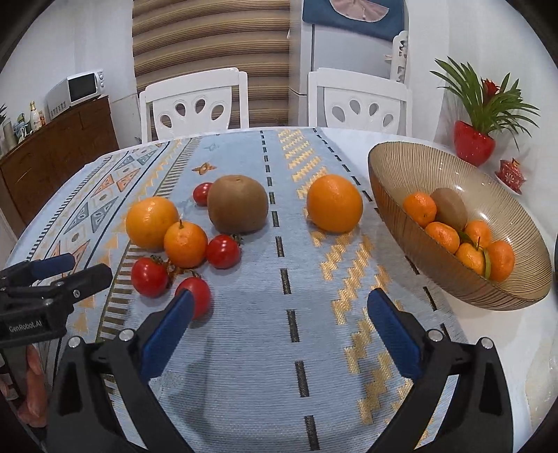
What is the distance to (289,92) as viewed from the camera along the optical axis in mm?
1237

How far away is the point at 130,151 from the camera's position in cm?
43.9

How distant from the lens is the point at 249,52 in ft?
3.89

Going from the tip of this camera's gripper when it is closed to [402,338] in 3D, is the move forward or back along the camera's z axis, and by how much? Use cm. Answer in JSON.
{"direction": "back", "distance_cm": 6.0}

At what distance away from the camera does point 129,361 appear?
4.8 centimetres

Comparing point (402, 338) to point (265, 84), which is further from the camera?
point (265, 84)

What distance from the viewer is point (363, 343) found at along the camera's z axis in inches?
5.19

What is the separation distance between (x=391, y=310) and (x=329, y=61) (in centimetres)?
113.9

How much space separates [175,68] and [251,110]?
2.470 feet

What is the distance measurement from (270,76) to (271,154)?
1429mm

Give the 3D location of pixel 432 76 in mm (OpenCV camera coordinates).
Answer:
(516, -520, 442)

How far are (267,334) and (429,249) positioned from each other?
125 millimetres

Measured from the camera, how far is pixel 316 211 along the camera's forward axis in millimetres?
198

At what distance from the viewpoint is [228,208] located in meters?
0.18

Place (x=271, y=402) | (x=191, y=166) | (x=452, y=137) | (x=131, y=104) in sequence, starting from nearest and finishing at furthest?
(x=271, y=402) < (x=191, y=166) < (x=452, y=137) < (x=131, y=104)

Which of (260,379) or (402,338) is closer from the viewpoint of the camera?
(402,338)

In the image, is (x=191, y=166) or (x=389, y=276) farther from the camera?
(x=191, y=166)

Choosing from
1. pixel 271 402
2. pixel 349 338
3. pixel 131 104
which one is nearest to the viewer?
pixel 271 402

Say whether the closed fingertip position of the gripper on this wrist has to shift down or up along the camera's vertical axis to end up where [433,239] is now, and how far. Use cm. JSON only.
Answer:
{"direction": "up", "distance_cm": 3.1}

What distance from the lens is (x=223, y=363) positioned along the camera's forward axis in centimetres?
12.3

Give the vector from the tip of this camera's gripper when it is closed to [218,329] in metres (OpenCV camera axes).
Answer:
(-0.046, 0.036, 0.012)

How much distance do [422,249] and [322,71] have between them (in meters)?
0.60

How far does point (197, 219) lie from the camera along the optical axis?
0.762 ft

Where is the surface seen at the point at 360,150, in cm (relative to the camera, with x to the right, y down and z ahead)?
(16.2, -16.1, 39.0)

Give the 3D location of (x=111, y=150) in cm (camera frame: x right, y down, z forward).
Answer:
(-137.1, -66.0, 126.4)

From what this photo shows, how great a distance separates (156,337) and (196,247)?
0.11m

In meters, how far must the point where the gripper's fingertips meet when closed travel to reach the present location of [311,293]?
0.04
